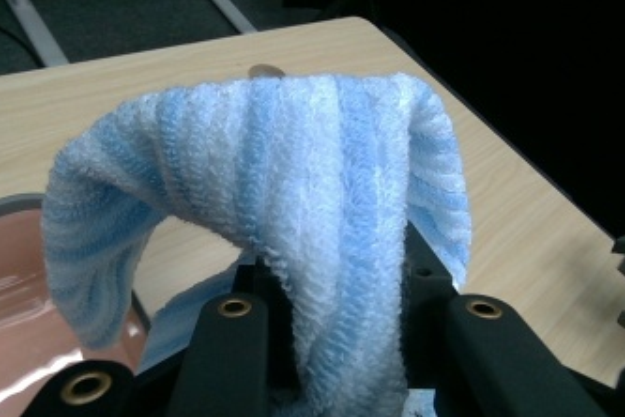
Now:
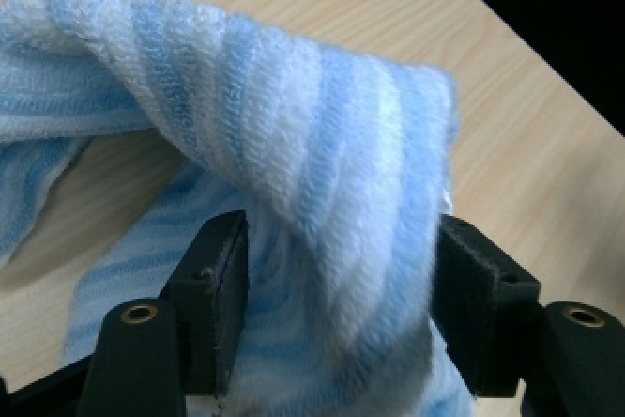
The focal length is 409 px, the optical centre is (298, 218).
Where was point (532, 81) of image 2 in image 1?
[544, 199]
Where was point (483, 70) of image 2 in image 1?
[513, 191]
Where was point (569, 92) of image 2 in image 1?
[569, 207]
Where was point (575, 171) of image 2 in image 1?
[570, 252]
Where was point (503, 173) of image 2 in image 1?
[524, 248]
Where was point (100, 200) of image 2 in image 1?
hidden
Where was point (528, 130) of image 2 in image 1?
[540, 226]
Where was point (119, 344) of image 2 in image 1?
on the gripper
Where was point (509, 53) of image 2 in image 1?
[530, 182]
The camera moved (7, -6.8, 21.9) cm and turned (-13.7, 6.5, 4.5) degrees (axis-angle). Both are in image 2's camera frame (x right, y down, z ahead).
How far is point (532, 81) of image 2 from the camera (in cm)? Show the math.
Same point in image 1: (544, 199)
Lens distortion: small
Without the rotation = (544, 199) rotated by (13.7, -6.5, -4.5) degrees = (488, 85)
Disparity in x = 488 − 532 = -44 px
Pixels from centre = 488 − 298 = 190 px
Depth = (focal length × move right − pixels from centre × move ahead) ÷ disparity = (409 × 7 − 190 × 21.9) ÷ (-44) = (2863 − 4161) ÷ (-44) = -1298 ÷ (-44) = 29.5 cm
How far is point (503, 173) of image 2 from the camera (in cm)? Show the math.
Same point in image 1: (524, 248)
Lens distortion: small
Without the rotation = (524, 248) rotated by (13.7, -6.5, -4.5) degrees = (467, 135)
Disparity in y = 135 − 173 = -38 px
Pixels from centre = 135 − 218 = -83 px
Depth = (focal length × move down − pixels from centre × move ahead) ÷ disparity = (409 × (-6.8) − (-83) × 21.9) ÷ (-38) = (-2781.2 − (-1817.7)) ÷ (-38) = -963.5 ÷ (-38) = 25.4 cm
